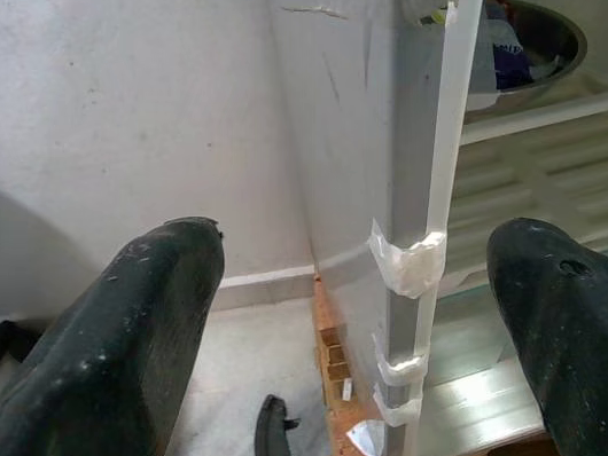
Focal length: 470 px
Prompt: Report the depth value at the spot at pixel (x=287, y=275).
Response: around 939 mm

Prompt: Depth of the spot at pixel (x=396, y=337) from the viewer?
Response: around 298 mm

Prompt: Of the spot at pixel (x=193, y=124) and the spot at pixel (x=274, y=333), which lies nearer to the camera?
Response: the spot at pixel (x=193, y=124)

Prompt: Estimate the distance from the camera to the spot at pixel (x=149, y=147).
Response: around 704 mm

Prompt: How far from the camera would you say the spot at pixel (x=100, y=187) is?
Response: around 744 mm

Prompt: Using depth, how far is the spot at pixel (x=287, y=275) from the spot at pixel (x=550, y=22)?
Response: around 682 mm

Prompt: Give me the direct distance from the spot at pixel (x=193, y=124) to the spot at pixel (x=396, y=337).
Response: around 497 mm

